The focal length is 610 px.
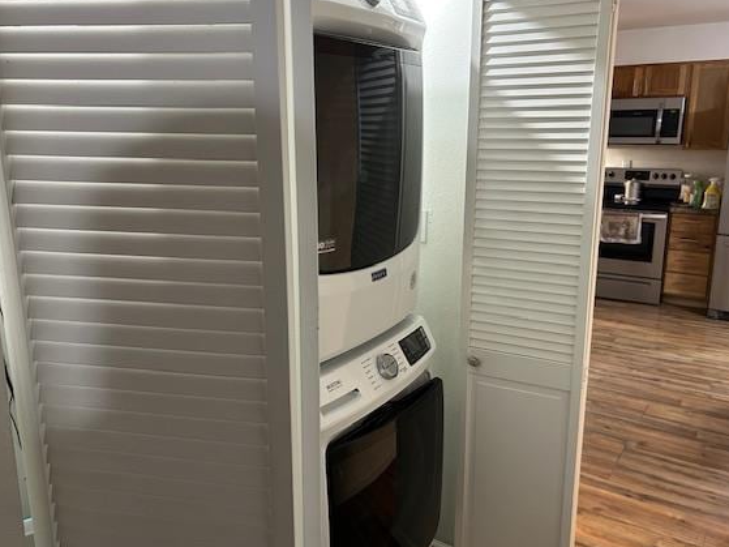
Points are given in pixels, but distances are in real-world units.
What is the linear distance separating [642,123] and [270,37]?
5.55 metres

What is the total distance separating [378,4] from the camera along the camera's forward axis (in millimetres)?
1256

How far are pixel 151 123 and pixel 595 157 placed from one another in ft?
3.95

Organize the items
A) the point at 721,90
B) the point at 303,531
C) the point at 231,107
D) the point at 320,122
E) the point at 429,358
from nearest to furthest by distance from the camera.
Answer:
1. the point at 231,107
2. the point at 303,531
3. the point at 320,122
4. the point at 429,358
5. the point at 721,90

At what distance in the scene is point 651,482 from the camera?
2.75m

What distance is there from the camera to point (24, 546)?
0.72 metres

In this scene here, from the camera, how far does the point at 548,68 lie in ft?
5.16

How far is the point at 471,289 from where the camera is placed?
5.89 ft

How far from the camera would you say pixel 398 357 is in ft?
5.03

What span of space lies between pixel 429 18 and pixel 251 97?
4.24 feet

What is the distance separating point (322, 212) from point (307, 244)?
485mm

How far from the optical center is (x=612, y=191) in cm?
579

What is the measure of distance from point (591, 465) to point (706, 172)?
3900 mm

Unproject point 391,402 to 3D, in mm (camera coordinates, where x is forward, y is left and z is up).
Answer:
(1531, -69, -323)

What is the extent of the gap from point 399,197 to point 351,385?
18.3 inches

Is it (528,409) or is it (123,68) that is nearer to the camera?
(123,68)

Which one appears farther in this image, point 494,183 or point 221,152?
point 494,183

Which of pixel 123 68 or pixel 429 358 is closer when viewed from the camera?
pixel 123 68

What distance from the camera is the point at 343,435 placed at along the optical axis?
4.43 feet

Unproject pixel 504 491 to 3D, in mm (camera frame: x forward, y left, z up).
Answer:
(1871, -428, -667)

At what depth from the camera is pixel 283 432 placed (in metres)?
0.76

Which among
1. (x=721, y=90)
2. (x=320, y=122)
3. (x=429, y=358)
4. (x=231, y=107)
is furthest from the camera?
(x=721, y=90)

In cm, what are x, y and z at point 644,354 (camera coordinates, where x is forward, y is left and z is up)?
(431, -199, -57)
